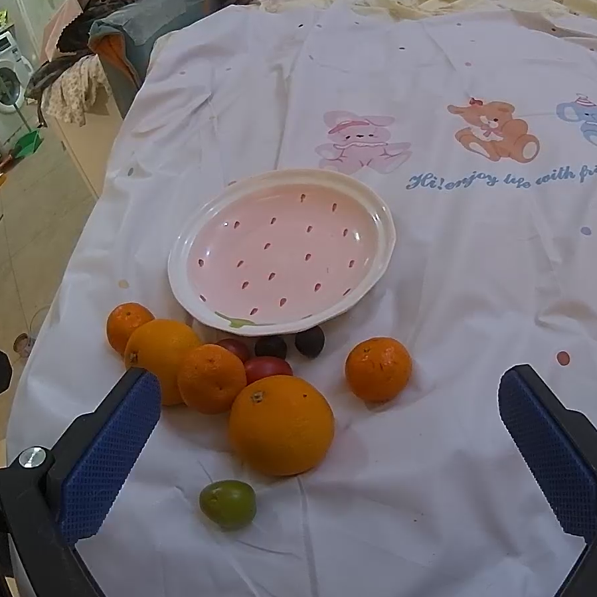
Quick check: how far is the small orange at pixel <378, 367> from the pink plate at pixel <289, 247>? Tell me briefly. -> ~16.8 cm
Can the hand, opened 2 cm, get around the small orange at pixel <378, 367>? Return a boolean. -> false
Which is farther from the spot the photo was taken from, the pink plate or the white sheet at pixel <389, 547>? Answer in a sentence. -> The farther one is the pink plate.
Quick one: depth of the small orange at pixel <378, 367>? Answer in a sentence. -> The depth is 24.8 cm.
